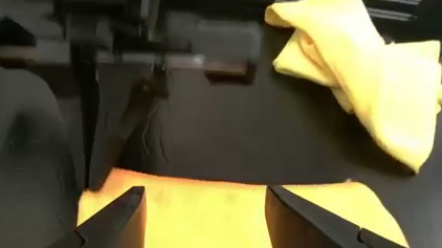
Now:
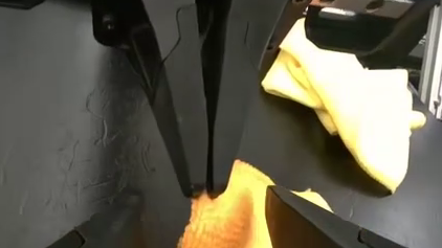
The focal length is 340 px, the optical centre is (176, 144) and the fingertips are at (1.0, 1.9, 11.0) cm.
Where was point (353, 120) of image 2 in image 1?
[370, 98]
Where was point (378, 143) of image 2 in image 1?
[399, 121]
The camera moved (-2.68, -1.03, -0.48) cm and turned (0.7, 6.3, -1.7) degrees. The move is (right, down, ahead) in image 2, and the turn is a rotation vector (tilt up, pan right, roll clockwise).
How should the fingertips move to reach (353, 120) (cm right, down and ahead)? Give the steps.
Same point in image 1: (370, 98)
Lens distortion: small
Corrected for the turn = (370, 98) rotated by (-0.7, -6.3, 1.7) degrees = (324, 109)
Disparity in x = 324 - 353 = -29 px
Pixels from centre = 324 - 176 = 148 px
Depth = (focal length * move right - pixels from centre * move ahead) / disparity = (340 * (-2.68) - 148 * (-0.48)) / (-29) = (-911.2 - (-71.04)) / (-29) = -840.16 / (-29) = 29.0 cm
Right of the camera = (x - centre x) * depth / focal length = (353 - 176) * 29.0 / 340 = 15.1 cm
Down from the camera = (y - centre y) * depth / focal length = (120 - 144) * 29.0 / 340 = -2.0 cm
Offset = (right, down, depth) - fingertips = (15.1, -2.0, 29.0) - (1.0, 1.9, 11.0) = (14.1, -3.9, 18.0) cm
Between the fingers? no
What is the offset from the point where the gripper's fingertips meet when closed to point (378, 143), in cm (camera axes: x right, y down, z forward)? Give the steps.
Same point in image 1: (399, 121)
Lens distortion: small
Corrected for the turn = (399, 121) rotated by (-0.7, -6.3, 1.7) degrees = (349, 132)
Disparity in x = 349 - 378 = -29 px
Pixels from centre = 349 - 176 = 173 px
Depth = (focal length * move right - pixels from centre * move ahead) / disparity = (340 * (-2.68) - 173 * (-0.48)) / (-29) = (-911.2 - (-83.04)) / (-29) = -828.16 / (-29) = 28.6 cm
Right of the camera: about 17.2 cm
Down from the camera: about 0.0 cm
Offset = (right, down, depth) - fingertips = (17.2, 0.0, 28.6) - (1.0, 1.9, 11.0) = (16.2, -1.9, 17.6) cm
Between the fingers? no
